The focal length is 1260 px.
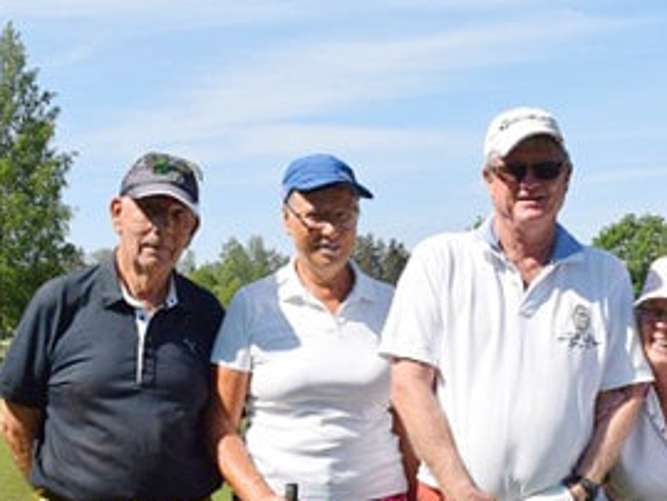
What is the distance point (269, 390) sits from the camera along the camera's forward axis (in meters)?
4.23

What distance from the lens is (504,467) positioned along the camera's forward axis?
148 inches

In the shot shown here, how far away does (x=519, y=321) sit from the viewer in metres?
3.84

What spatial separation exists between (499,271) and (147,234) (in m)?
1.19

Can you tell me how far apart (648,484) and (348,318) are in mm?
1154

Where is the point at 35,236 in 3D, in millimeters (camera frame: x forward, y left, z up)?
(57348, 13107, 568)

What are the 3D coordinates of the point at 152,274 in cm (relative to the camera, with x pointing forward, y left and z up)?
(426, 60, -8)

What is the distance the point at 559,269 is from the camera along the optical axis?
3909 mm

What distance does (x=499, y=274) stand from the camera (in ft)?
12.8

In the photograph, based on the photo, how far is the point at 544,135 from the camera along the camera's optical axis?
3849 millimetres

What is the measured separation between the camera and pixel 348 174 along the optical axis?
4324 mm

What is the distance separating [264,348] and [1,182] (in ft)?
178

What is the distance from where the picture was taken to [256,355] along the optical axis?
167 inches

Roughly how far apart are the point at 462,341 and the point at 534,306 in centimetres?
25

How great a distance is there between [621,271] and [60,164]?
56.8 meters

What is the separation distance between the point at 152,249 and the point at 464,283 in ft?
3.52

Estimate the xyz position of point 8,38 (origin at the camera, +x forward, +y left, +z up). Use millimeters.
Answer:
(59564, 14727, 9643)

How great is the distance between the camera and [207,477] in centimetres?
429
